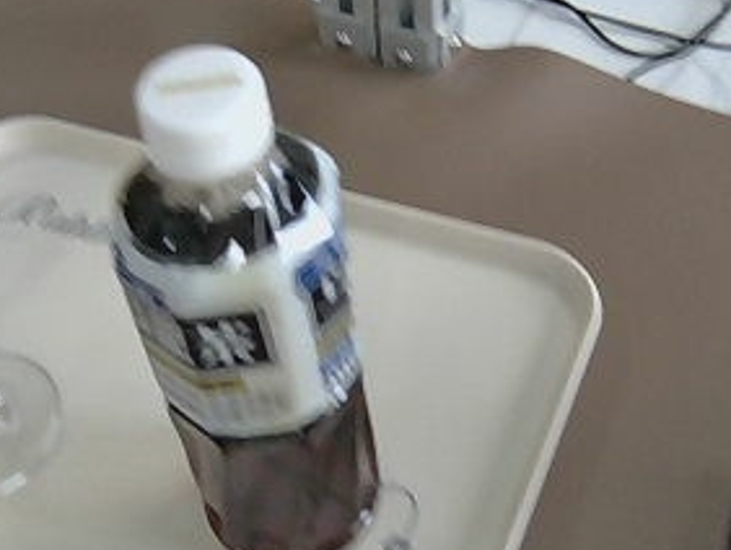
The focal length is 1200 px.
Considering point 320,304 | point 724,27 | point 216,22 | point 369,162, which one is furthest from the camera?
point 724,27

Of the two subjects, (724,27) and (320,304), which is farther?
(724,27)

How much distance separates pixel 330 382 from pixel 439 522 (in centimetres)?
10.2

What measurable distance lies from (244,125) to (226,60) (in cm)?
2.0

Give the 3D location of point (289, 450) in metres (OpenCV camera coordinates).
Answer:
(-0.024, 0.054, 0.371)

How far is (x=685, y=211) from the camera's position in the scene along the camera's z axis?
514mm

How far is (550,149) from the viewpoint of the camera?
542 millimetres

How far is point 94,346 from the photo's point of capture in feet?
1.619

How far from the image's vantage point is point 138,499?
17.64 inches

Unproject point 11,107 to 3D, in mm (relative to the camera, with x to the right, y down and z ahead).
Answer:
(-175, -82, 589)

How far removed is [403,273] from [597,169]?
0.102 meters

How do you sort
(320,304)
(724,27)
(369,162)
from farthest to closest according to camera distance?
1. (724,27)
2. (369,162)
3. (320,304)

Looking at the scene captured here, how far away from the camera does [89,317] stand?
0.503m

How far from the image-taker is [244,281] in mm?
314

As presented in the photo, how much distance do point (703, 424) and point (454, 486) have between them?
96 mm

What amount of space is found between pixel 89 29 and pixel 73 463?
25.8cm

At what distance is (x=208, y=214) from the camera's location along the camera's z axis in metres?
0.312

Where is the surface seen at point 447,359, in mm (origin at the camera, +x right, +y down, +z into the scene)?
(32, 34, 477)

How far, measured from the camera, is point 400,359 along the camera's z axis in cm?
47.8

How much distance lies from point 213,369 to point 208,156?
0.066 meters

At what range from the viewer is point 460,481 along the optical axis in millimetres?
443

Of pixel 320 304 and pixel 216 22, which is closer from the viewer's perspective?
pixel 320 304
